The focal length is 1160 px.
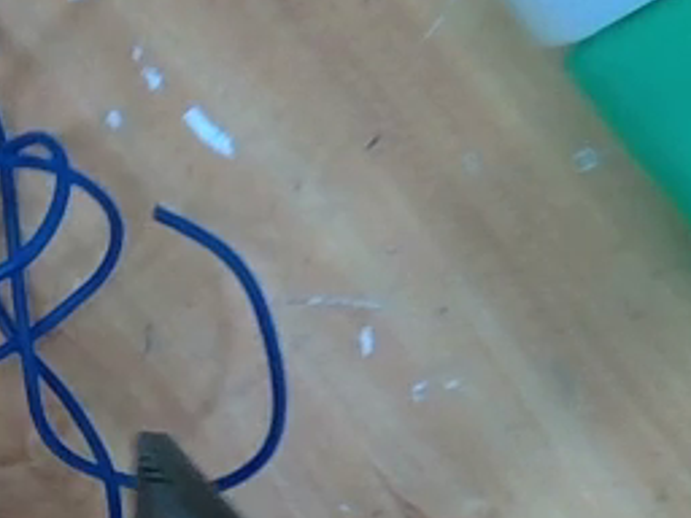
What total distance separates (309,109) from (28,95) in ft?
0.13

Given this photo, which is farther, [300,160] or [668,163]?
[300,160]

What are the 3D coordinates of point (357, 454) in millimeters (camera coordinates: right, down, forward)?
(1, 29, 177)

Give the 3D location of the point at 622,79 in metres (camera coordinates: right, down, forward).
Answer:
(0.030, -0.020, 0.144)

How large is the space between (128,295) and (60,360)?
0.01 m

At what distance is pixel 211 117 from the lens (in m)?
0.17

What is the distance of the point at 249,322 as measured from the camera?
170mm

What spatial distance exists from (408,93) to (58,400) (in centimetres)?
6.6

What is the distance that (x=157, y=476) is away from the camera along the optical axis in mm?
123

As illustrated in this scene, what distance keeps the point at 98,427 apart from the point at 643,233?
0.08 metres

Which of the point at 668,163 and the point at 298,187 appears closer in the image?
the point at 668,163

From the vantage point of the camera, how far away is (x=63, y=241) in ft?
0.53

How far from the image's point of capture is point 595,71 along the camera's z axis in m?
0.15

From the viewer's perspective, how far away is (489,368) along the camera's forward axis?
180 millimetres

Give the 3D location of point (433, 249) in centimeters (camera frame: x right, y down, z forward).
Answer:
(1.2, -0.1, 17.6)

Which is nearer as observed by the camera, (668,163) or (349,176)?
(668,163)

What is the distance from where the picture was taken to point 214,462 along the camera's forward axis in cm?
17.1

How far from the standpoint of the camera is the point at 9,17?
0.16 meters

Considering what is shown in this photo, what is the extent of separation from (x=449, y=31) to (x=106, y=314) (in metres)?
0.06

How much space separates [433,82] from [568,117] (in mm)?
20

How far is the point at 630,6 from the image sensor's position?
0.456 feet
